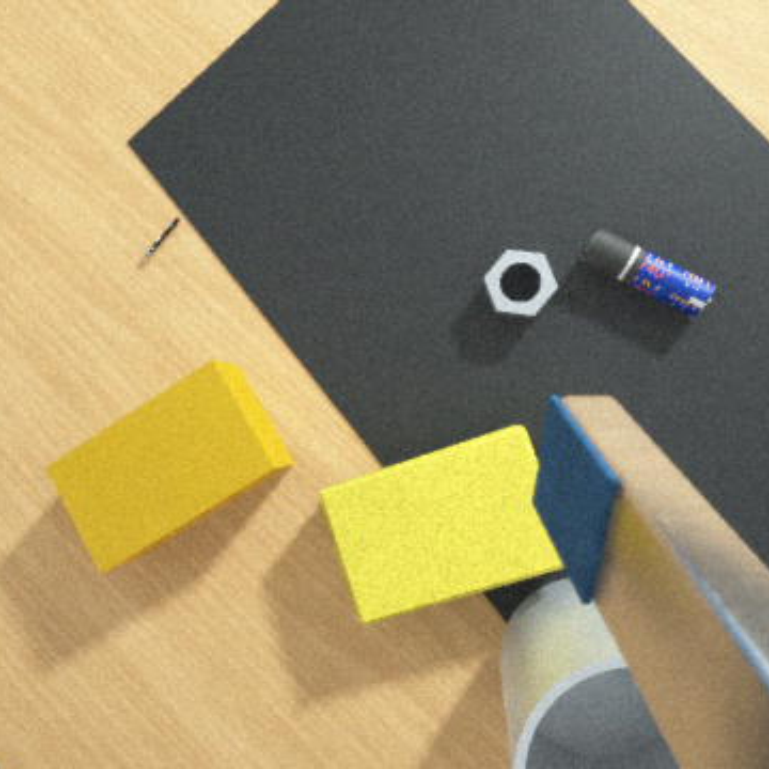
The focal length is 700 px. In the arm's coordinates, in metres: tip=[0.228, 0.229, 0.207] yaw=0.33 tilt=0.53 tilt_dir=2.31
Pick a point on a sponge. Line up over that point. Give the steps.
Sponge: at (438, 526)
Going straight down, the gripper lands at: (386, 430)
Offset right in the image ≈ 0.024 m
Offset up in the image ≈ -0.038 m
Image right, in the arm's axes = (cos(yaw), sin(yaw)) = (cos(0.33), sin(0.33)) = (0.946, 0.324)
Image up, in the arm's axes = (-sin(yaw), cos(yaw)) = (-0.324, 0.946)
Move = offset right · image right + offset up · image up = 0.024 · (0.946, 0.324) + (-0.038) · (-0.324, 0.946) = (0.035, -0.028) m
Target = tip + move = (0.228, 0.229) + (0.035, -0.028) = (0.263, 0.201) m
Length of the move = √(0.035² + (-0.028)²) = 0.045 m
Already lined up (within 0.02 m)? 0.045 ≥ 0.02, so no
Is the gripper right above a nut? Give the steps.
Nut: at (530, 265)
Going straight down, the gripper lands at: (386, 430)
Offset right in the image ≈ 0.062 m
Offset up in the image ≈ 0.069 m
Image right, in the arm's axes = (cos(yaw), sin(yaw)) = (cos(0.33), sin(0.33)) = (0.946, 0.324)
Image up, in the arm's axes = (-sin(yaw), cos(yaw)) = (-0.324, 0.946)
Move = offset right · image right + offset up · image up = 0.062 · (0.946, 0.324) + 0.069 · (-0.324, 0.946) = (0.036, 0.085) m
Target = tip + move = (0.228, 0.229) + (0.036, 0.085) = (0.264, 0.314) m
Length of the move = √(0.036² + 0.085²) = 0.092 m
Lined up (within 0.02 m)? 0.092 ≥ 0.02, so no
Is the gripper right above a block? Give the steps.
Block: at (167, 464)
Going straight down, the gripper lands at: (386, 430)
Offset right in the image ≈ -0.089 m
Offset up in the image ≈ -0.015 m
Image right, in the arm's axes = (cos(yaw), sin(yaw)) = (cos(0.33), sin(0.33)) = (0.946, 0.324)
Image up, in the arm's axes = (-sin(yaw), cos(yaw)) = (-0.324, 0.946)
Move = offset right · image right + offset up · image up = -0.089 · (0.946, 0.324) + (-0.015) · (-0.324, 0.946) = (-0.079, -0.043) m
Target = tip + move = (0.228, 0.229) + (-0.079, -0.043) = (0.149, 0.186) m
Length of the move = √((-0.079)² + (-0.043)²) = 0.090 m
Lined up (within 0.02 m)? 0.090 ≥ 0.02, so no
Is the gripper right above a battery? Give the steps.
Battery: at (648, 272)
Going straight down, the gripper lands at: (386, 430)
Offset right in the image ≈ 0.106 m
Offset up in the image ≈ 0.064 m
Image right, in the arm's axes = (cos(yaw), sin(yaw)) = (cos(0.33), sin(0.33)) = (0.946, 0.324)
Image up, in the arm's axes = (-sin(yaw), cos(yaw)) = (-0.324, 0.946)
Move = offset right · image right + offset up · image up = 0.106 · (0.946, 0.324) + 0.064 · (-0.324, 0.946) = (0.080, 0.095) m
Target = tip + move = (0.228, 0.229) + (0.080, 0.095) = (0.308, 0.324) m
Length of the move = √(0.080² + 0.095²) = 0.124 m
Lined up (within 0.02 m)? 0.124 ≥ 0.02, so no
